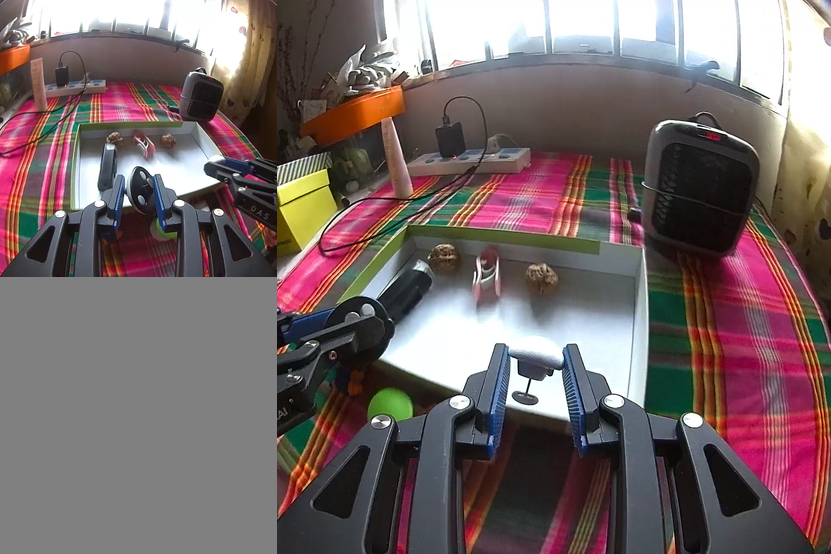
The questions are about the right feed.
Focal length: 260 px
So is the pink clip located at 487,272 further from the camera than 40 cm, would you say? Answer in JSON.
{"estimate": false}

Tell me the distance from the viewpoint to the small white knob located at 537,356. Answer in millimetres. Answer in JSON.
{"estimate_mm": 106}

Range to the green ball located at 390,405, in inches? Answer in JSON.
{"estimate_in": 4.7}

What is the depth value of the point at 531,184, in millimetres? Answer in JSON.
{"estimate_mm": 377}

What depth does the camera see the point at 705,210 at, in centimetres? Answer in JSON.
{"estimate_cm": 21.6}

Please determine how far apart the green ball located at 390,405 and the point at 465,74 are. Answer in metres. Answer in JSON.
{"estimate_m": 0.631}

